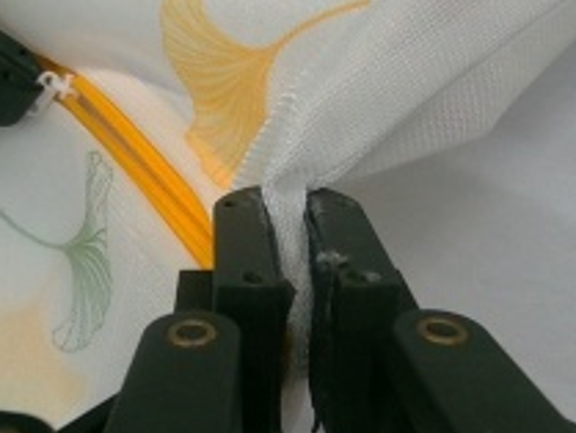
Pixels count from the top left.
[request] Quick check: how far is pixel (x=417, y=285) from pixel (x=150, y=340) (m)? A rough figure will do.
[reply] ~0.09 metres.
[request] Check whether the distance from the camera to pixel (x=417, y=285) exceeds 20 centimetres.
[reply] No.
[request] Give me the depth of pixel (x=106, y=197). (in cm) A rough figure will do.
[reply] ~17 centimetres.
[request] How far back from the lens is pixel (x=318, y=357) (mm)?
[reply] ~85 millimetres.
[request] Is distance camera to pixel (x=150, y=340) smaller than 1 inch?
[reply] No.
